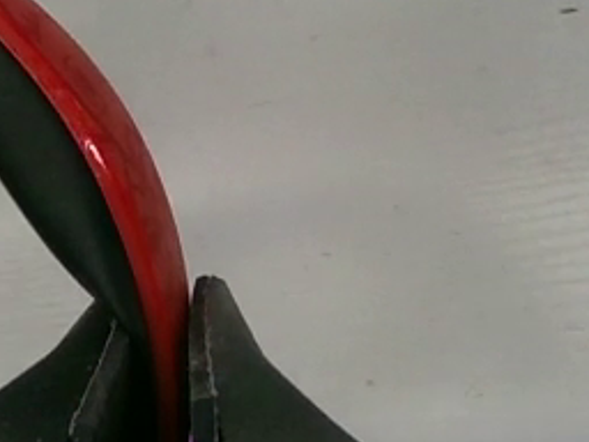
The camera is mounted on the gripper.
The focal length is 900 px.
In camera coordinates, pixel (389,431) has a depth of 0.30 m.
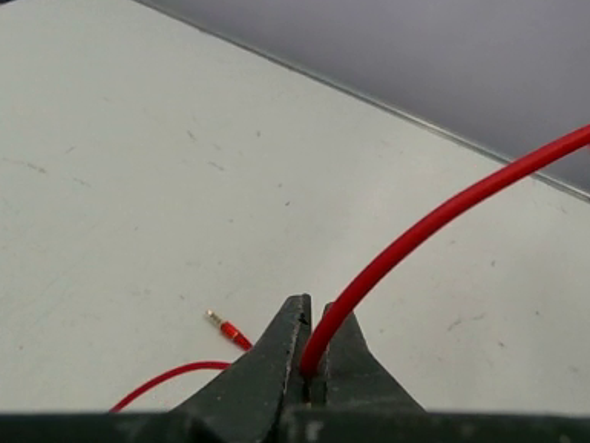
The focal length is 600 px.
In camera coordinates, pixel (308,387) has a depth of 0.09 m.
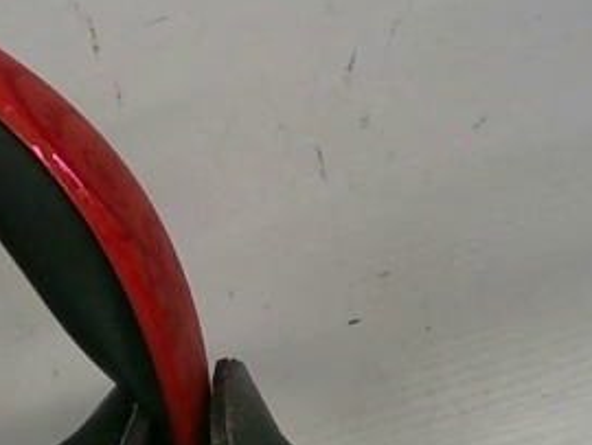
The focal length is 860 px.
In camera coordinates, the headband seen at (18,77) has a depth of 0.11 m.
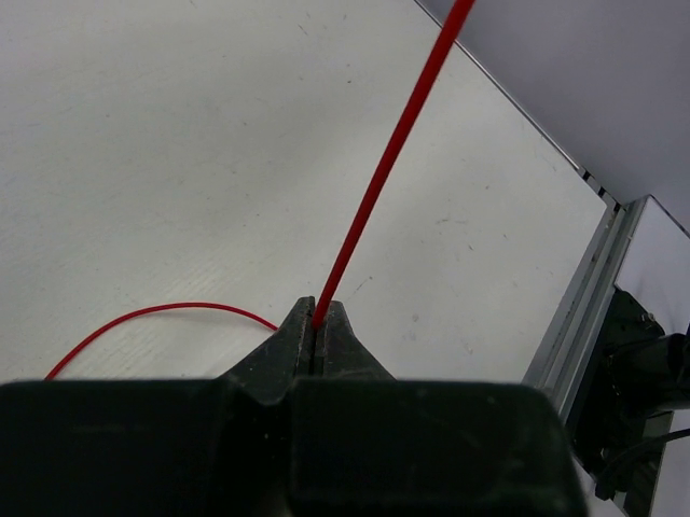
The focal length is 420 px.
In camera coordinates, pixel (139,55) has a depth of 0.32 m.
